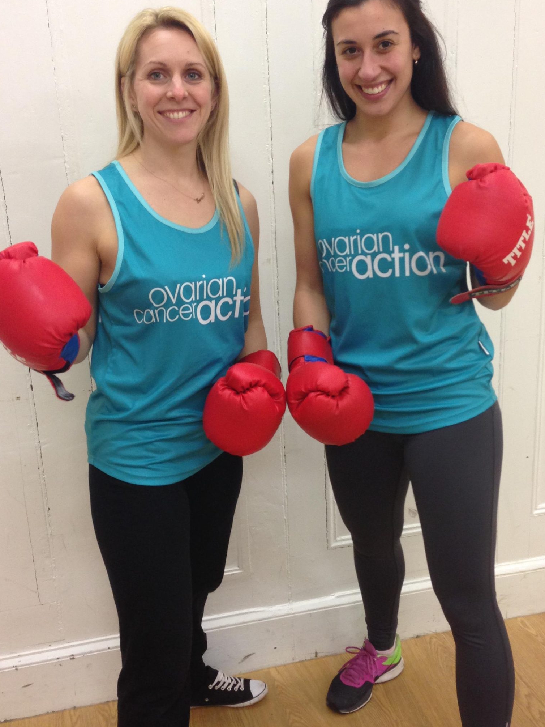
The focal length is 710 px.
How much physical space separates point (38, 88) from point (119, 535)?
0.94 m

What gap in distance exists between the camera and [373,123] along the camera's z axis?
53.7 inches

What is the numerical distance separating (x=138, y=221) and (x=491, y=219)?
0.60m

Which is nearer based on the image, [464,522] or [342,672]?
[464,522]

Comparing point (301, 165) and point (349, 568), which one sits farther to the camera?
point (349, 568)

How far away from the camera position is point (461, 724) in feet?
5.32

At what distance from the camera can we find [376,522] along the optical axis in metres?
1.53

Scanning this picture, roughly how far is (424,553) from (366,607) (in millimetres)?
228

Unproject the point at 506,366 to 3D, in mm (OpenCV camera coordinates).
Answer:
(626, 9, 1898)

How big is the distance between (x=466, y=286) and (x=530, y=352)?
63 centimetres

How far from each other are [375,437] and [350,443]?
0.06 meters

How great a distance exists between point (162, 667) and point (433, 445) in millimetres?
624

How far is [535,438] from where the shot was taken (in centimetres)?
198

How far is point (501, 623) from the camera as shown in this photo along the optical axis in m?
1.33

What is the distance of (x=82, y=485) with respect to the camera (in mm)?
1740

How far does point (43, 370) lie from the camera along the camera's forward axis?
1204 mm

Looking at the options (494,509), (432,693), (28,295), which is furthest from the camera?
(432,693)

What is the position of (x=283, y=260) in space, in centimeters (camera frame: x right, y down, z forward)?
(3, -25, 171)

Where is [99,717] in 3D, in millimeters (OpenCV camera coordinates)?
(-429, 879, 1790)

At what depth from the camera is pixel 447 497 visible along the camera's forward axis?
1.30m

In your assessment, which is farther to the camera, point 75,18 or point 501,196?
point 75,18

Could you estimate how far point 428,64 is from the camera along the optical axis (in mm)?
1305

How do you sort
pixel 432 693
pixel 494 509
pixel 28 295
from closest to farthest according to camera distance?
1. pixel 28 295
2. pixel 494 509
3. pixel 432 693
